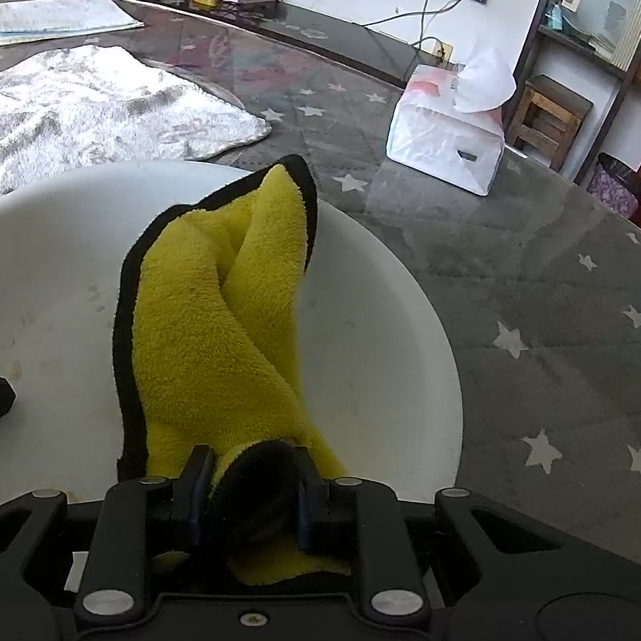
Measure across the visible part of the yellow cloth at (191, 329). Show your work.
True span ~ 5.7 cm
Edge pixels: (115, 337), (294, 319)
Span in pixels = sqrt((294 - 115)**2 + (337 - 319)**2) = 180 px
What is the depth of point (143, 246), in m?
0.161
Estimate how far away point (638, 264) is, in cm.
33.6
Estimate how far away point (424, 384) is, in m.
0.176
